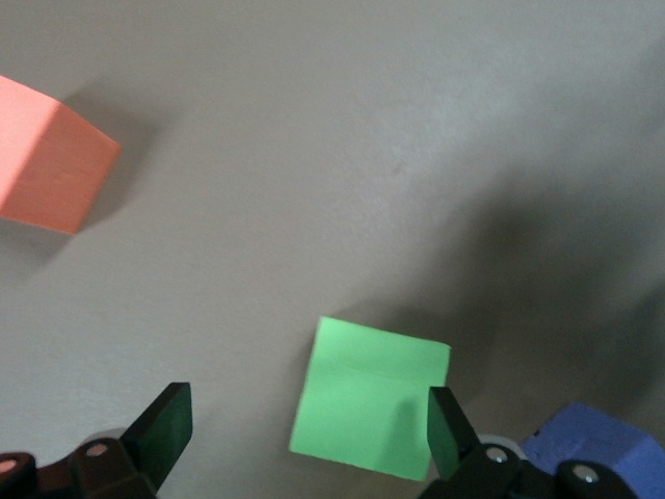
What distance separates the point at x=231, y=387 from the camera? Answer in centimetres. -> 23.4 cm
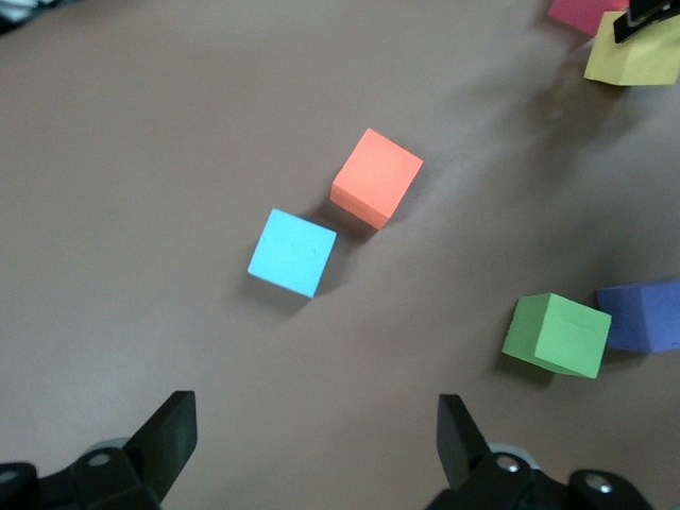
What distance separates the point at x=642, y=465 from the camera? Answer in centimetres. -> 41.1 cm
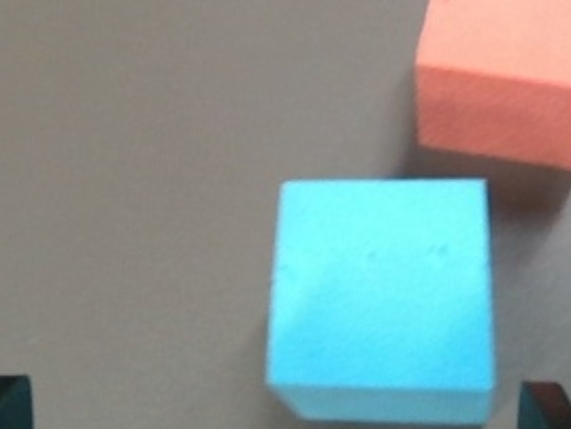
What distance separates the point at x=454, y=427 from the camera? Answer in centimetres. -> 27.4 cm
